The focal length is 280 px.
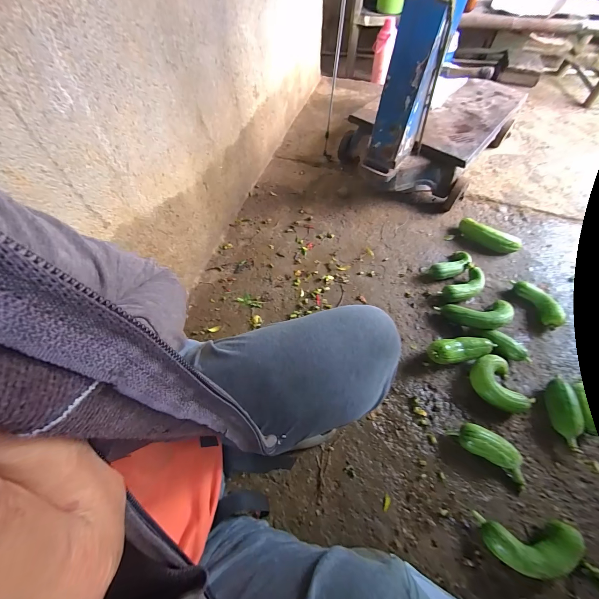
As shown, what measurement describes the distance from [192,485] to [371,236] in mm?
927

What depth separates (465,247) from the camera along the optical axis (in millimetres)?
1001

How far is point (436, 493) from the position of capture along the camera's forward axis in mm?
625

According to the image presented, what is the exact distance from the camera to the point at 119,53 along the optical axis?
0.498 m

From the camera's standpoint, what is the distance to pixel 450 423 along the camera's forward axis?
701 millimetres

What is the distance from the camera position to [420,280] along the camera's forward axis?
3.039 feet

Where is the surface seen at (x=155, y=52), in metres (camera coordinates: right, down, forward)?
(-0.294, -0.504, 0.570)

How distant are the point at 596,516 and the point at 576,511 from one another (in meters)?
0.043

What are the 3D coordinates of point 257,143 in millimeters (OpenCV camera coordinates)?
(-167, -619, 1104)

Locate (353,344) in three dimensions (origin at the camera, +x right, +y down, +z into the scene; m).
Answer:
(0.066, 0.054, 0.337)

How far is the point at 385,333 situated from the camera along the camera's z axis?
1.152 ft

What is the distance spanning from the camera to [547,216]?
3.671 feet

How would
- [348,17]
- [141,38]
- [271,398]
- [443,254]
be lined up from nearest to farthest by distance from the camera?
[271,398]
[141,38]
[443,254]
[348,17]

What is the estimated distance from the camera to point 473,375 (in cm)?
72.8

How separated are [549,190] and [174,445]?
1.641 meters

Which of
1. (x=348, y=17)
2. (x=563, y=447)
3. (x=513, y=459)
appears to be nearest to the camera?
(x=513, y=459)

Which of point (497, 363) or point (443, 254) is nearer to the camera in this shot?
point (497, 363)

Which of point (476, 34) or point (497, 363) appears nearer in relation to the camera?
point (497, 363)

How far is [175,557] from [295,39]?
67.03 inches

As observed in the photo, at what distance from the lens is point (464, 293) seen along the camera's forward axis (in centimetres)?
84.9

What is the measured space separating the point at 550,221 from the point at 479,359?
2.581 ft

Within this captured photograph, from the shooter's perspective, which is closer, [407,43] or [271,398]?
[271,398]

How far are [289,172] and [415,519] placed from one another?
4.045 ft
